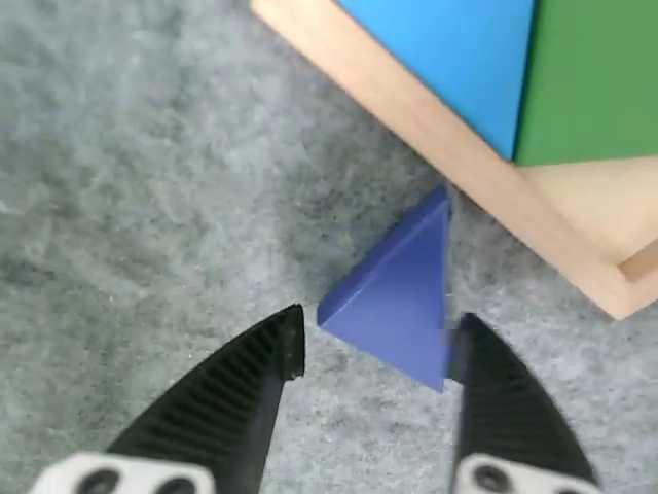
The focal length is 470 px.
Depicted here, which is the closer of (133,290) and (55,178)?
(55,178)

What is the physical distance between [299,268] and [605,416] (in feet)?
0.432

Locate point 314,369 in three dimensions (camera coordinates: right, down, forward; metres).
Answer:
(-0.003, 0.043, 0.157)

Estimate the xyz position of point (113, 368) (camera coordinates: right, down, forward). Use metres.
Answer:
(-0.069, 0.042, 0.154)

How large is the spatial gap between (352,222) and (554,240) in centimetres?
5.2

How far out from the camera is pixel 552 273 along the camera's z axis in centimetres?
13.5

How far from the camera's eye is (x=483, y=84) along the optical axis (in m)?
0.102

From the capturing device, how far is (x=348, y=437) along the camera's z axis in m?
0.178

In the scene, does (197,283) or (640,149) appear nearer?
(640,149)

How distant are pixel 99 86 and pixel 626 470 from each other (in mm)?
237

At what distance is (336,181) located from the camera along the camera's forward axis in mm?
117

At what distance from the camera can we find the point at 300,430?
0.575 feet

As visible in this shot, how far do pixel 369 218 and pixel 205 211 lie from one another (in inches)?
1.70

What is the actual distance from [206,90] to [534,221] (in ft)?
0.278

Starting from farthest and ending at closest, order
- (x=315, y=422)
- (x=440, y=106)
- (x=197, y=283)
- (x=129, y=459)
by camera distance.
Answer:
(x=315, y=422), (x=197, y=283), (x=440, y=106), (x=129, y=459)

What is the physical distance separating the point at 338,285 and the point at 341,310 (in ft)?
0.044

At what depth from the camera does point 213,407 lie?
3.59 inches

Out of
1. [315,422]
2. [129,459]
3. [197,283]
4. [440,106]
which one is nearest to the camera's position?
[129,459]

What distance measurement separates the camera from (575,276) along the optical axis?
126 mm

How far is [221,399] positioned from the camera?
0.093 meters

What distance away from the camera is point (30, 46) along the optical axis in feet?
0.326

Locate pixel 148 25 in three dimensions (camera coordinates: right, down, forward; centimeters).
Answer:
(-3.7, -4.5, 9.8)

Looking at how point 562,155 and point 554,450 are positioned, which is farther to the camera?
point 562,155
